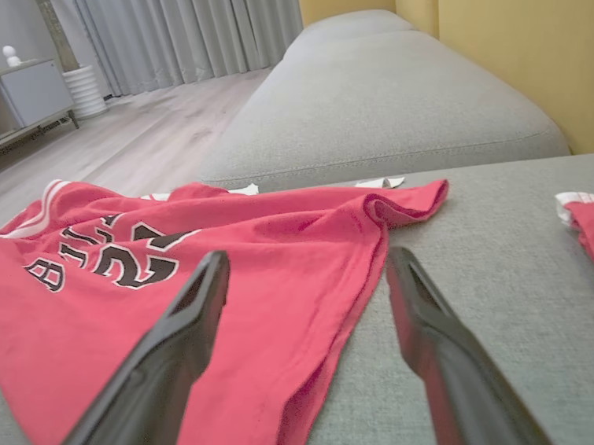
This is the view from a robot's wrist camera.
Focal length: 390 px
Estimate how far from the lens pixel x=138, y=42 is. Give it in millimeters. 3500
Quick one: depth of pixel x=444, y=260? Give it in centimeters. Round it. 24
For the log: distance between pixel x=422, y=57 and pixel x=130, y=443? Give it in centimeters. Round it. 95
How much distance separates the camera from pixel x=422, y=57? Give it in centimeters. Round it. 87
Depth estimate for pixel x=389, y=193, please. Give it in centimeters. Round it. 31
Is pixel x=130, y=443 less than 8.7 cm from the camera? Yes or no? Yes
